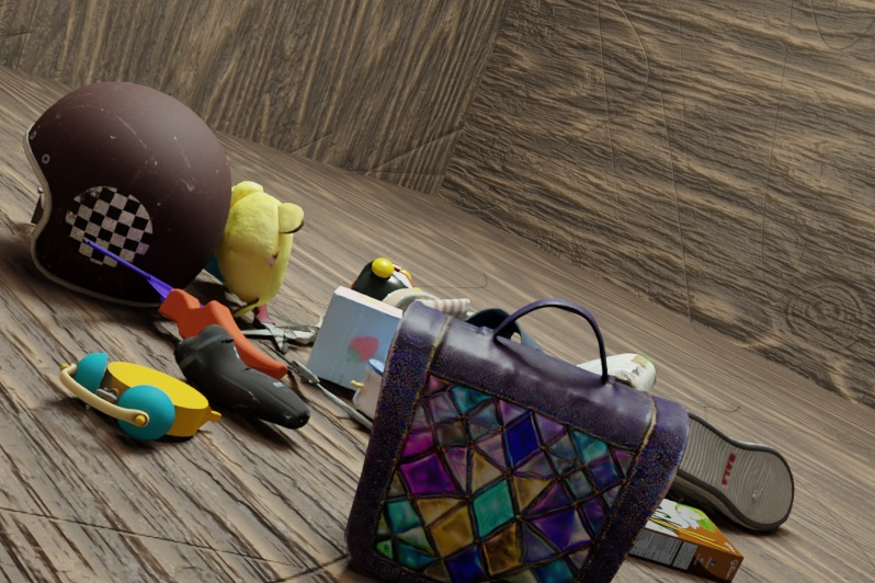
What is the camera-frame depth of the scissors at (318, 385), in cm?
101.2
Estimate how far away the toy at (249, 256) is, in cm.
120.4
